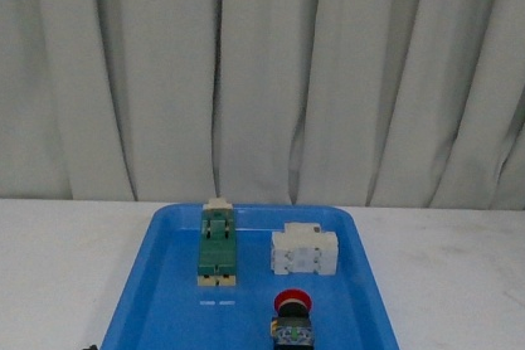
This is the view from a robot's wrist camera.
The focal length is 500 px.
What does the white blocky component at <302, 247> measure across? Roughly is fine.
It measures about 3 inches.
